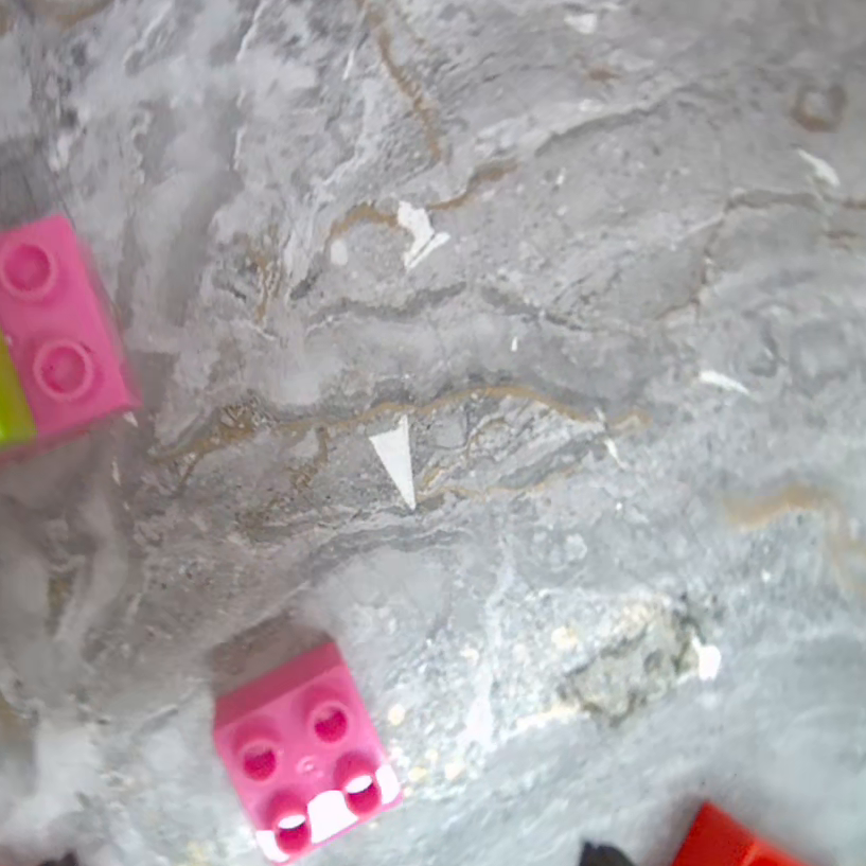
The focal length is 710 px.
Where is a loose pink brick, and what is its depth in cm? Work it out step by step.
Location: (306, 754)
Edges: (233, 787), (371, 721)
Size in pixels = sqrt((371 - 233)^2 + (787 - 721)^2) = 153 px
Actual size: about 3.1 cm
Distance from the camera = focal length * actual size / size in pixels = 710 * 3.1 / 153 = 14.4 cm
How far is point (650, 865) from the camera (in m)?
0.18
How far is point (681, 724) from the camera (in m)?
0.18
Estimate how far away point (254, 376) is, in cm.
16.0
